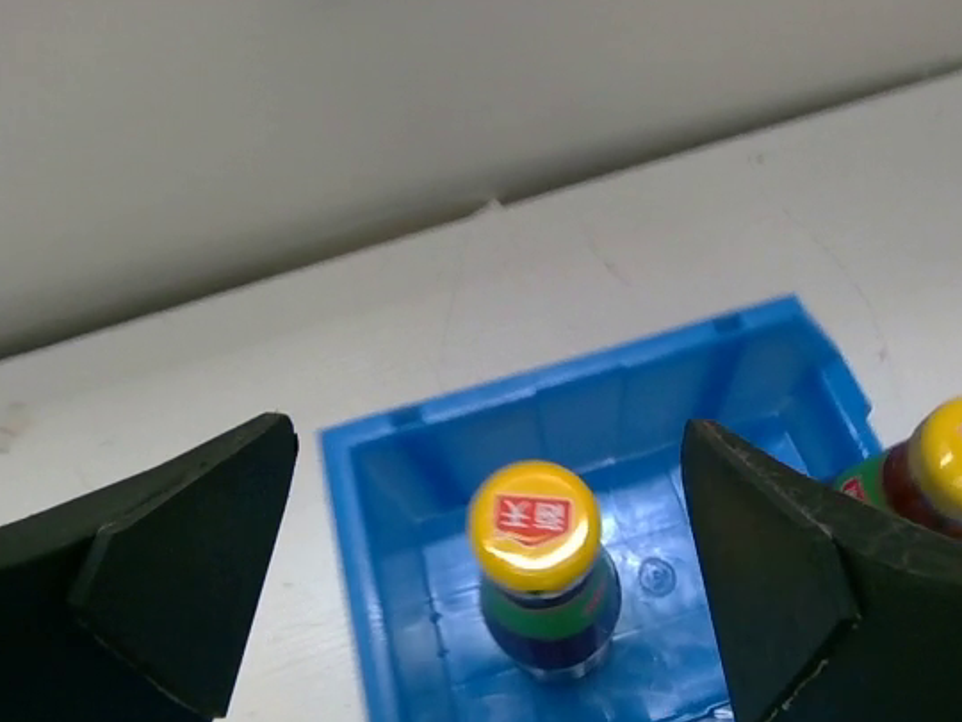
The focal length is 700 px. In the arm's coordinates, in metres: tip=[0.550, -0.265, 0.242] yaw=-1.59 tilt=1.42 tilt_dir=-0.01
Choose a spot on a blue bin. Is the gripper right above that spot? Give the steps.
Blue bin: at (556, 393)
Spot straight below the gripper: (495, 487)
Error right in the image ≈ 0.017 m
Error up in the image ≈ 0.071 m
Image right, in the arm's axes = (cos(yaw), sin(yaw)) = (cos(-1.59), sin(-1.59)) = (-0.019, -1.000)
Image up, in the arm's axes = (-sin(yaw), cos(yaw)) = (1.000, -0.019)
Move = error right × image right + error up × image up = 0.017 × (-0.019, -1.000) + 0.071 × (1.000, -0.019) = (0.071, -0.018) m
Target = tip + move = (0.550, -0.265) + (0.071, -0.018) = (0.621, -0.283) m
Length of the move = √(0.071² + (-0.018)²) = 0.073 m
Lined up (within 0.02 m)? 0.073 ≥ 0.02, so no
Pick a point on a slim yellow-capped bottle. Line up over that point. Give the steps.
Slim yellow-capped bottle: at (535, 526)
Spot straight below the gripper: (495, 487)
Error right in the image ≈ 0.009 m
Error up in the image ≈ -0.010 m
Image right, in the arm's axes = (cos(yaw), sin(yaw)) = (cos(-1.59), sin(-1.59)) = (-0.019, -1.000)
Image up, in the arm's axes = (-sin(yaw), cos(yaw)) = (1.000, -0.019)
Move = error right × image right + error up × image up = 0.009 × (-0.019, -1.000) + (-0.010) × (1.000, -0.019) = (-0.010, -0.009) m
Target = tip + move = (0.550, -0.265) + (-0.010, -0.009) = (0.540, -0.274) m
Length of the move = √((-0.010)² + (-0.009)²) = 0.013 m
Lined up already (within 0.02 m)? 0.013 < 0.02, so yes
